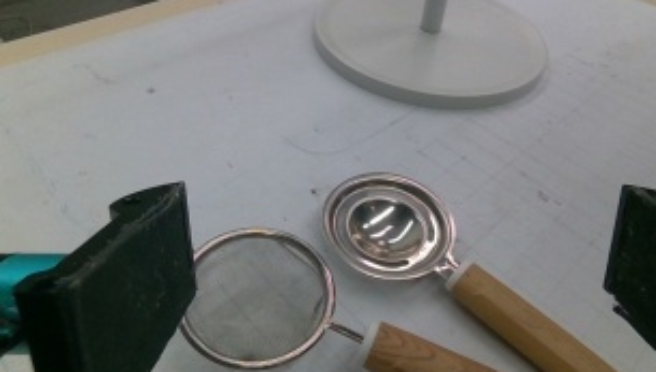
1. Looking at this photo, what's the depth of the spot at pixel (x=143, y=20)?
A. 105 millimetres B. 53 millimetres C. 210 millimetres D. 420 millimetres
D.
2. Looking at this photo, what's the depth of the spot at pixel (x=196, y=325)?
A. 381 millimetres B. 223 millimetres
B.
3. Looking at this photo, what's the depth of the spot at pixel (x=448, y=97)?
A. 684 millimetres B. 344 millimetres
B.
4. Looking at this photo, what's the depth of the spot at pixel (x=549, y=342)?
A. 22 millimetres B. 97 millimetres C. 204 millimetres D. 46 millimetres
C.
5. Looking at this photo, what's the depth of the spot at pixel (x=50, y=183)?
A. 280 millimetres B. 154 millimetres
A.
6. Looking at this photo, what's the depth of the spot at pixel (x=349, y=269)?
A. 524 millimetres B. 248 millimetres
B.
